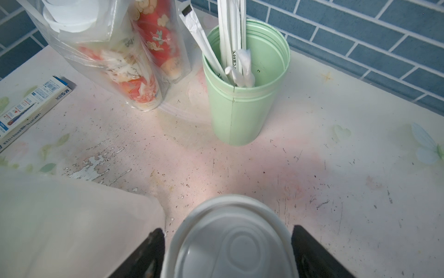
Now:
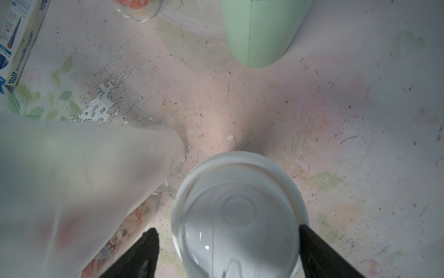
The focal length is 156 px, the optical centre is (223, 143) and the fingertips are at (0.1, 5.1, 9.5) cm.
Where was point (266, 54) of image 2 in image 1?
[244, 136]
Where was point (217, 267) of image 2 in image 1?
out of view
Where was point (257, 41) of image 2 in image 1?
[236, 126]
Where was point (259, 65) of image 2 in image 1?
[239, 144]
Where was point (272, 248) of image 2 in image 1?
out of view
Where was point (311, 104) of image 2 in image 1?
[284, 175]
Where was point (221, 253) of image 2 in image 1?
out of view
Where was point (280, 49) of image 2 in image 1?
[254, 133]
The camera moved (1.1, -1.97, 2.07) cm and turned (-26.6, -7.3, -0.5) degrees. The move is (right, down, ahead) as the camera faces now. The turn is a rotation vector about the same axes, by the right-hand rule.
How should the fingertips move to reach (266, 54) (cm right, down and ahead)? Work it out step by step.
In image 1: (244, 136)
Lens distortion: small
With the camera's turn undone = (244, 136) rotated by (26.6, 7.3, 0.5) degrees = (270, 55)
Shift in x = 270 - 266 = 4 px, too small to triangulate
Depth ≈ 21.3 cm
Right of the camera ≈ 5.8 cm
Down from the camera ≈ -11.4 cm
Offset = (right, down, depth) - fingertips = (5.8, -11.4, 21.3) - (0.1, 5.1, 9.5) = (5.7, -16.5, 11.8) cm
Would the fingertips close on that exact spot? no
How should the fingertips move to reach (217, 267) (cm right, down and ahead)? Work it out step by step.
In image 1: out of view, so can't triangulate
Depth ≈ 8.5 cm
Right of the camera ≈ -0.4 cm
Down from the camera ≈ 6.2 cm
Offset = (right, down, depth) - fingertips = (-0.4, 6.2, 8.5) - (0.1, 5.1, 9.5) = (-0.5, 1.1, -1.0) cm
Would the fingertips close on that exact spot? yes
